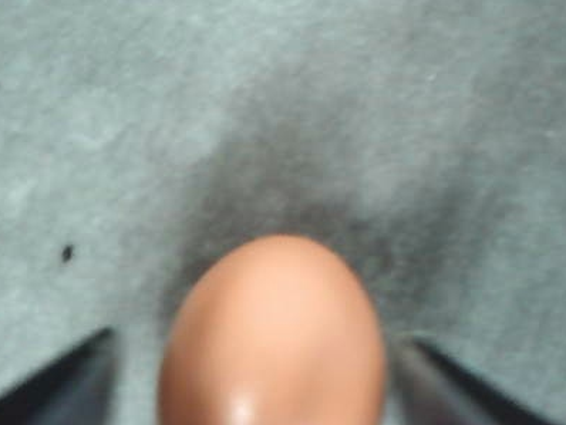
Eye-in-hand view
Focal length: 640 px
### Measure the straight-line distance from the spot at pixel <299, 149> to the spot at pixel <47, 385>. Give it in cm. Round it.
7 centimeters

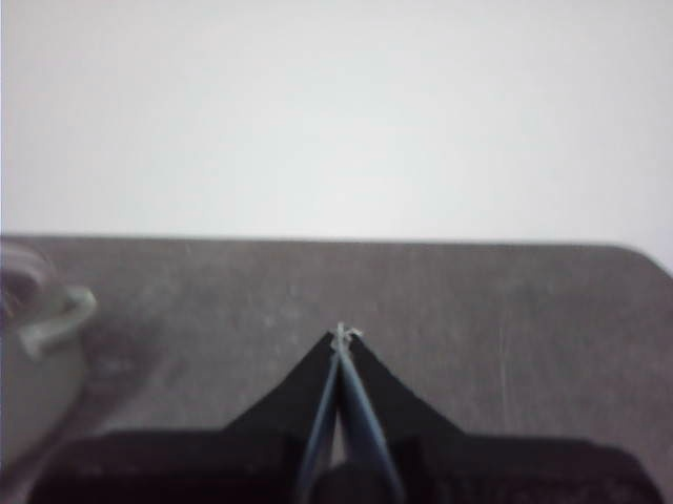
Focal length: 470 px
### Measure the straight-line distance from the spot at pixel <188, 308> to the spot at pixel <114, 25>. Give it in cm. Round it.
43 centimeters

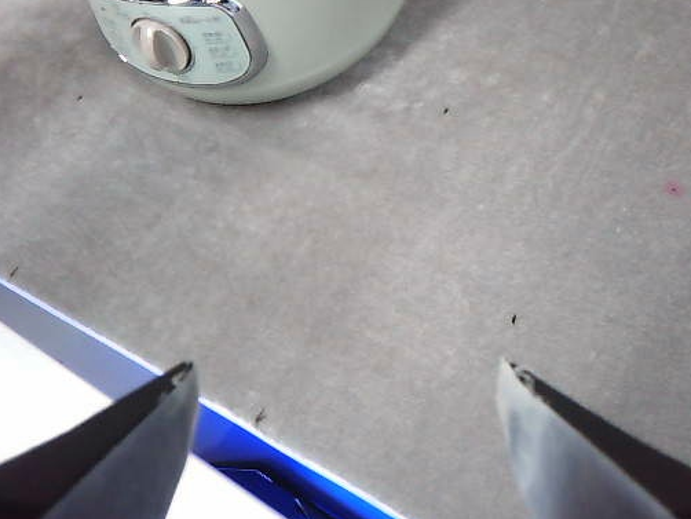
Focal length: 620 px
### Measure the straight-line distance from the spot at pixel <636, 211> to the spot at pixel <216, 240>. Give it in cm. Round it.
27 centimeters

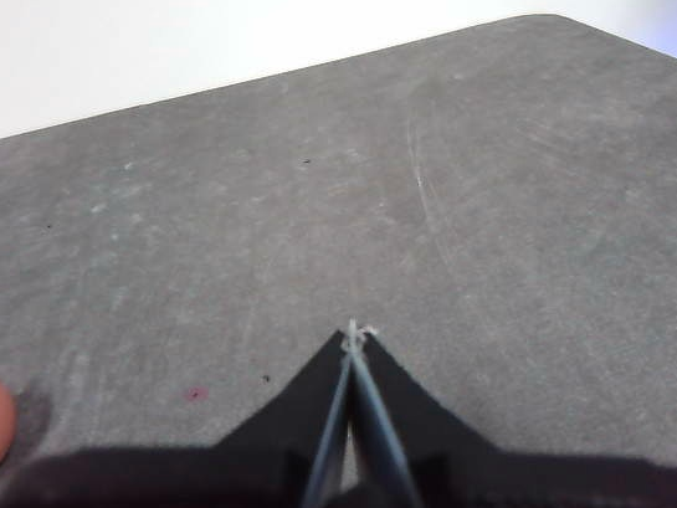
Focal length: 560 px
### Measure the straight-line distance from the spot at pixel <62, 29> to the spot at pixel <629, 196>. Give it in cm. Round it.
62 centimeters

